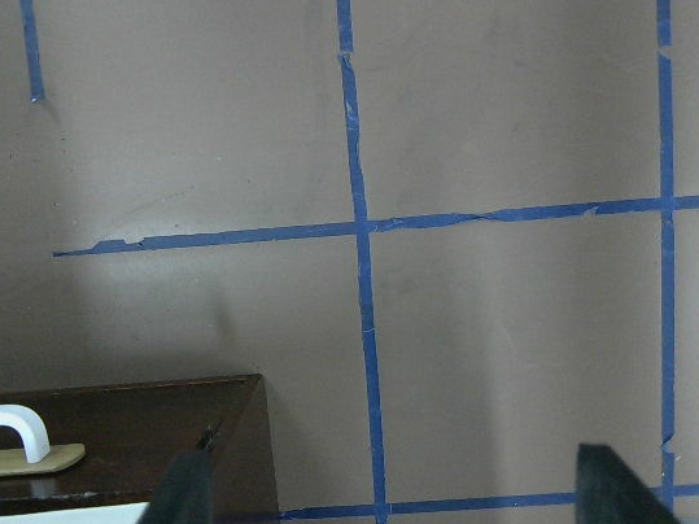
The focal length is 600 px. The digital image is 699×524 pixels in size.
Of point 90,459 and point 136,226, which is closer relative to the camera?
point 90,459

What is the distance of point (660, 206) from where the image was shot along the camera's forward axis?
46.9cm

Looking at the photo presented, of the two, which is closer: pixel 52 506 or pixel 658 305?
pixel 52 506

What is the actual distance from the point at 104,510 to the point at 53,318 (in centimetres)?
24.5

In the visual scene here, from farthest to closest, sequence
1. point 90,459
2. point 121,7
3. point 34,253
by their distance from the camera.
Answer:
1. point 34,253
2. point 121,7
3. point 90,459

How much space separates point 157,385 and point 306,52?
0.292m

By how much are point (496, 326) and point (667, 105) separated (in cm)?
21.3

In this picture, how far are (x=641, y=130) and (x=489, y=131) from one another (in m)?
0.116

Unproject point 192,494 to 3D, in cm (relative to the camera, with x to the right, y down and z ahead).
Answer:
(-3.3, 5.0, 13.0)

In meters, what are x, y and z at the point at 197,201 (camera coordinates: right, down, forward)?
(-0.120, -0.048, 0.476)

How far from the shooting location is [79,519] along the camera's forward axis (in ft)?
0.949

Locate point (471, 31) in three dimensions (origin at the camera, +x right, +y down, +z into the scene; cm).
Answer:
(9.2, -17.4, 45.2)

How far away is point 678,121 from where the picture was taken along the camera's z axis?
459 mm

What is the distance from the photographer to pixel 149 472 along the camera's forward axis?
351mm

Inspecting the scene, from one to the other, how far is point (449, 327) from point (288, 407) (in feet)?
0.485

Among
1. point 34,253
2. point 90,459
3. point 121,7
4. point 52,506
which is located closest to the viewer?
point 52,506

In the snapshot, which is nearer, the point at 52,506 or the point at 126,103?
the point at 52,506

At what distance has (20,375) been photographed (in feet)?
1.647

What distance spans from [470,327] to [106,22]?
370mm

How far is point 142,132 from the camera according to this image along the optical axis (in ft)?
1.537

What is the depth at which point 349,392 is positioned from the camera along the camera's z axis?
1.635ft

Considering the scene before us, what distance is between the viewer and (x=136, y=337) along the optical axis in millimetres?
495

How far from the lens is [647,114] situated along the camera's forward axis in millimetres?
459
